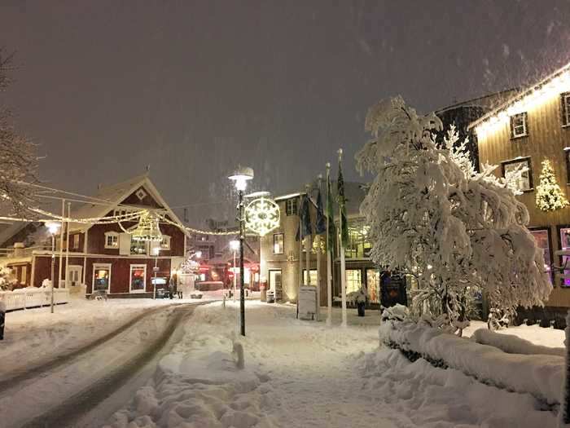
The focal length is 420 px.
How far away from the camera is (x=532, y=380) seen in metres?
5.50

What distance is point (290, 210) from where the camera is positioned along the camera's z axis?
3472 cm

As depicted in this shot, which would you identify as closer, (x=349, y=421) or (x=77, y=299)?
(x=349, y=421)

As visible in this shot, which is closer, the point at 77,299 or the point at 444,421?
the point at 444,421

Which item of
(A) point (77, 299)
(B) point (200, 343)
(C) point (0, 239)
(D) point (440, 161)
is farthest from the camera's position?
(C) point (0, 239)

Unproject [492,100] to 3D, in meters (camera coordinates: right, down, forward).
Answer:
(11.55, -6.31, 23.61)

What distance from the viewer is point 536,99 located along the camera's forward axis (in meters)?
18.8

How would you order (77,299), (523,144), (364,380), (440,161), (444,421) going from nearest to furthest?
(444,421) < (364,380) < (440,161) < (523,144) < (77,299)

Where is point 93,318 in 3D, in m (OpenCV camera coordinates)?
(-9.67, 5.25, 21.36)

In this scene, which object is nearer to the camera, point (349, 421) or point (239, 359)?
point (349, 421)

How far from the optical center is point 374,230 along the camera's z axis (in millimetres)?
12062

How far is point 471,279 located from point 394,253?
6.85 feet

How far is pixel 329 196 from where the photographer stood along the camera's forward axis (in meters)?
19.7

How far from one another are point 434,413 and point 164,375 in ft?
17.3

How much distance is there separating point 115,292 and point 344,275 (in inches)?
1125

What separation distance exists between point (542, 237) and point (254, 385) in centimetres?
1546

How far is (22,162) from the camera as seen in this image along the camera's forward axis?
547 inches

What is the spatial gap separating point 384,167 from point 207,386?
24.0ft

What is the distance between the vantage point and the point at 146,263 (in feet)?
139

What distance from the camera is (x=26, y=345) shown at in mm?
13789

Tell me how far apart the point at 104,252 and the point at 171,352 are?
30966 mm

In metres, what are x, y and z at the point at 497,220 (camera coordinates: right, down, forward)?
(5.60, 0.17, 11.13)

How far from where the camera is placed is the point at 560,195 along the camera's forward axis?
57.4 ft
